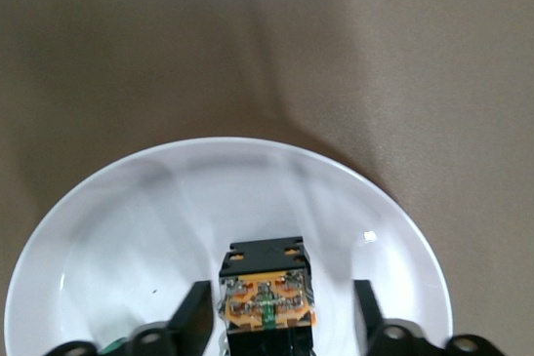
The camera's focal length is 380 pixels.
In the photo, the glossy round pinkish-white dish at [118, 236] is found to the left of the gripper.
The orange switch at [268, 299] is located 27 mm from the end effector's fingertips.
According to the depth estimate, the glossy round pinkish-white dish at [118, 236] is 155 mm from the camera.
